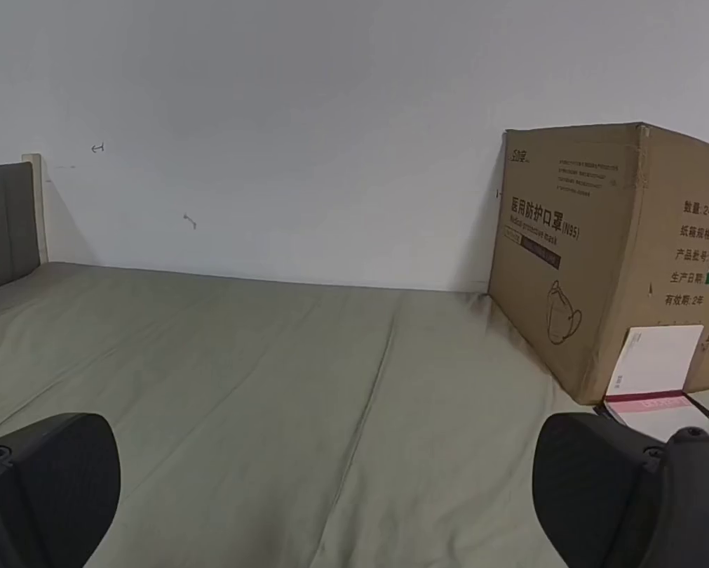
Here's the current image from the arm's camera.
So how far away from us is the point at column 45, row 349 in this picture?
632 millimeters

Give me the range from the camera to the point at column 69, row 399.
515 millimeters

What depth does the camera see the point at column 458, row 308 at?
1064 millimeters

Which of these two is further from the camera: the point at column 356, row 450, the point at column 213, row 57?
The point at column 213, row 57

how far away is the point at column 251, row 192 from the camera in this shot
1105 millimeters

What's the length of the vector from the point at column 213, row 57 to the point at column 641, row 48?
1380 millimeters

